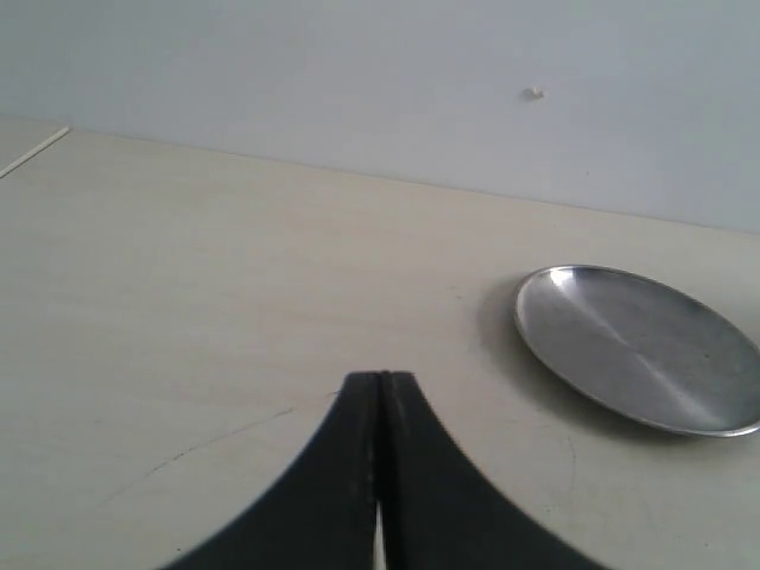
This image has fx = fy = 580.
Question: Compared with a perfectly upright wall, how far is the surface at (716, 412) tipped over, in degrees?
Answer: around 79 deg

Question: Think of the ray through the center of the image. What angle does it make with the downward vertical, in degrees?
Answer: around 56 deg

